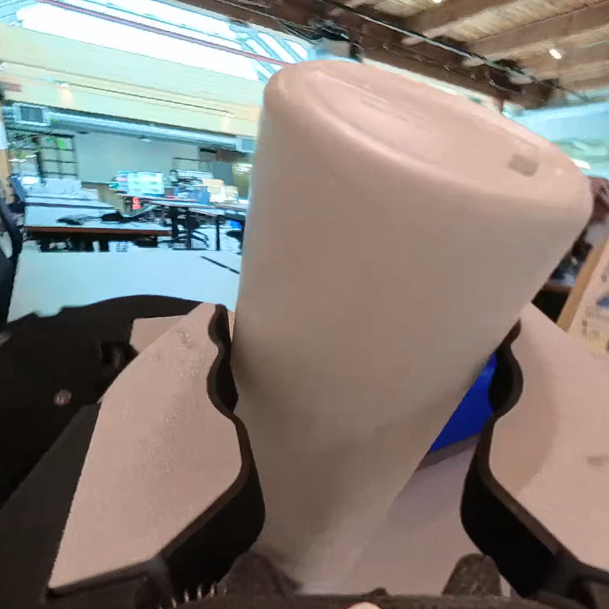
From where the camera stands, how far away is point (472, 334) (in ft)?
0.29

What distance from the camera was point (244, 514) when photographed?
0.07 m

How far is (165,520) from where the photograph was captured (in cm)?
6.8

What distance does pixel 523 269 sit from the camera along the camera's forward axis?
0.08 m

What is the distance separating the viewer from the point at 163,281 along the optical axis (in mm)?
1306

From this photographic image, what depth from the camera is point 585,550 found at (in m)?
0.06

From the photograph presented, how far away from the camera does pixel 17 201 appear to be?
187.33 inches

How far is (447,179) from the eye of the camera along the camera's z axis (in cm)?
6.9

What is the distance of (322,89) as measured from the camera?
3.28 inches
